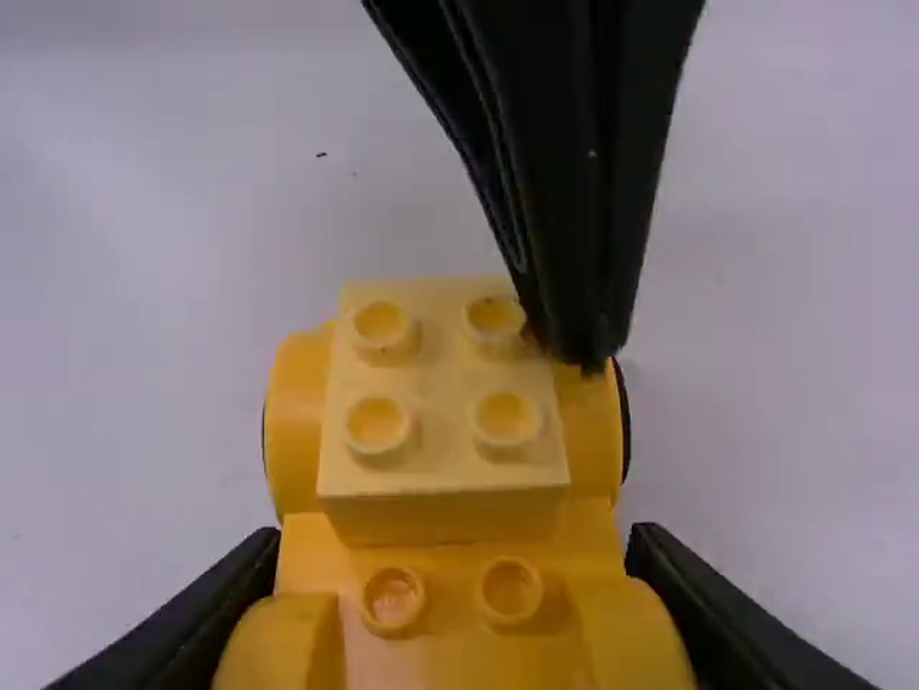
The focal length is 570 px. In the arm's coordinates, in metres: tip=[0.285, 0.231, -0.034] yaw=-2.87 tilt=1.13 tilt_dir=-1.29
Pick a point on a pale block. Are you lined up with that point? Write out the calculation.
Pale block: pixel (442, 515)
Going straight down, the gripper lands at: (465, 558)
Gap right in the picture ≈ -0.002 m
Gap up in the picture ≈ -0.004 m
Picture right, in the arm's axes = (cos(yaw), sin(yaw)) = (cos(-2.87), sin(-2.87)) = (-0.963, -0.268)
Picture up, in the arm's axes = (-sin(yaw), cos(yaw)) = (0.268, -0.963)
Move = gap right × picture right + gap up × picture up = -0.002 × (-0.963, -0.268) + (-0.004) × (0.268, -0.963) = (0.001, 0.004) m
Target = tip + move = (0.285, 0.231) + (0.001, 0.004) = (0.286, 0.235) m
Length of the move = √(0.001² + 0.004²) = 0.004 m
Lined up (within 0.02 m)? 0.004 < 0.02, so yes
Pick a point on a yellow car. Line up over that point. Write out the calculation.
Yellow car: pixel (474, 654)
Going straight down, the gripper lands at: (465, 558)
Gap right in the picture ≈ 0.002 m
Gap up in the picture ≈ -0.018 m
Picture right, in the arm's axes = (cos(yaw), sin(yaw)) = (cos(-2.87), sin(-2.87)) = (-0.963, -0.268)
Picture up, in the arm's axes = (-sin(yaw), cos(yaw)) = (0.268, -0.963)
Move = gap right × picture right + gap up × picture up = 0.002 × (-0.963, -0.268) + (-0.018) × (0.268, -0.963) = (-0.007, 0.017) m
Target = tip + move = (0.285, 0.231) + (-0.007, 0.017) = (0.278, 0.248) m
Length of the move = √((-0.007)² + 0.017²) = 0.018 m
Lined up before moving (within 0.02 m)? 0.018 < 0.02, so yes
